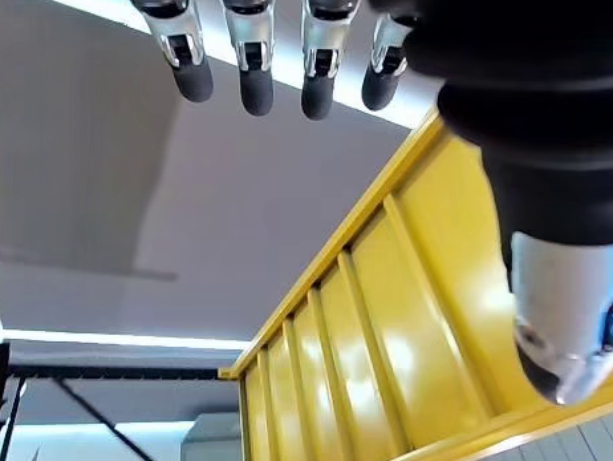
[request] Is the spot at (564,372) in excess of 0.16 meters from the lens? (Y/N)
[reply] N.
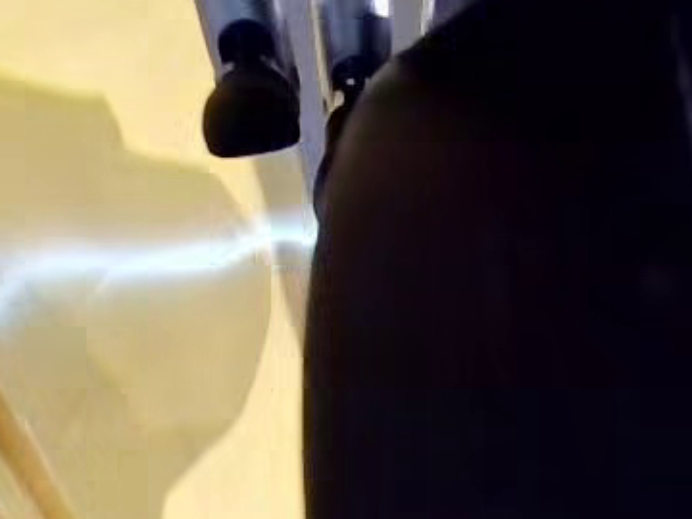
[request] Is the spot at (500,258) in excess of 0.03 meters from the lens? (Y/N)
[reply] Y.
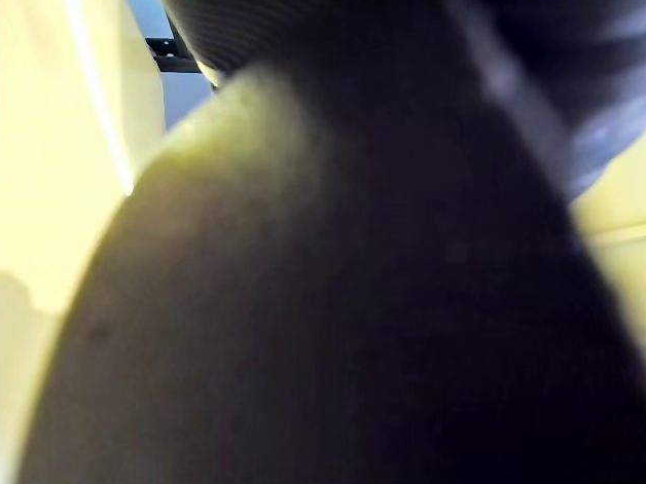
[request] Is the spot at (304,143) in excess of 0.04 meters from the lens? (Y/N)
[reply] Y.
